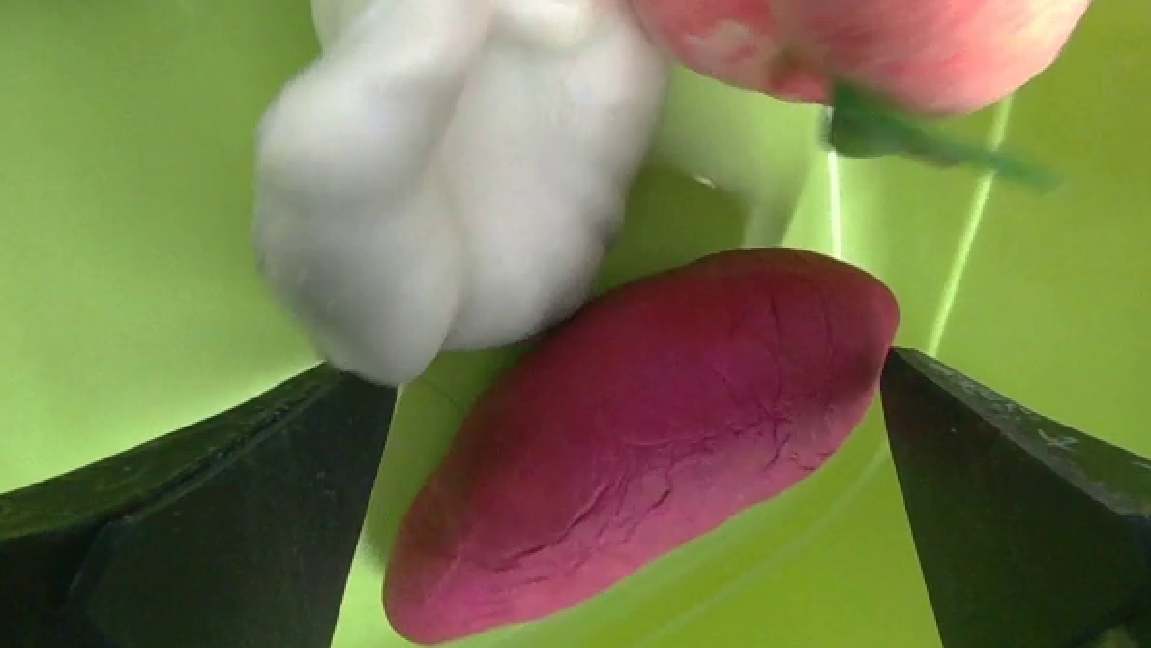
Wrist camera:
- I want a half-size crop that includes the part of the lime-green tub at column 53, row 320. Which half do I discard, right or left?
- Right
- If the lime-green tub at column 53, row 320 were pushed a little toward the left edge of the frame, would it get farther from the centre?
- Yes
